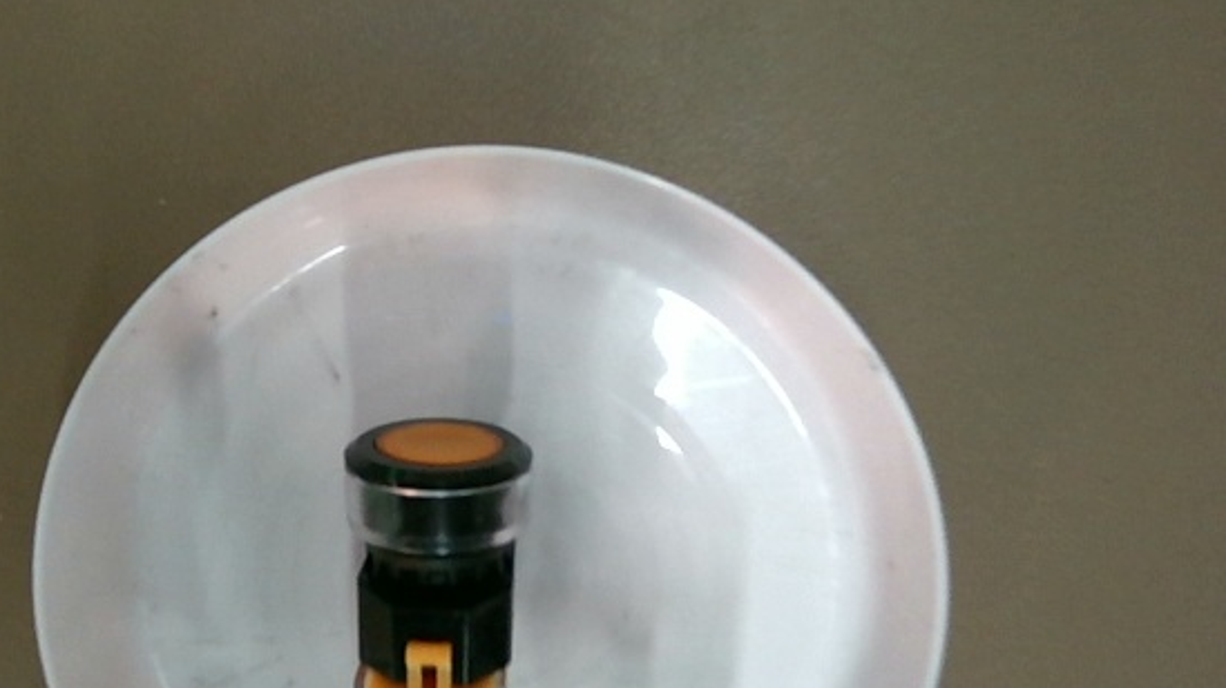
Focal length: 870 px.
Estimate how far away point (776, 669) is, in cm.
19.0
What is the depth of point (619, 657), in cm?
19.4
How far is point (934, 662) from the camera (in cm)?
17.5
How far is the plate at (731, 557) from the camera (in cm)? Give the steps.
Actual size ≈ 18.5 cm
Opposite edges: (36, 553), (943, 553)
Apparent size = 943 − 36 = 907 px
Depth = focal length × actual size ÷ apparent size = 870 × 18.5 ÷ 907 = 17.7 cm
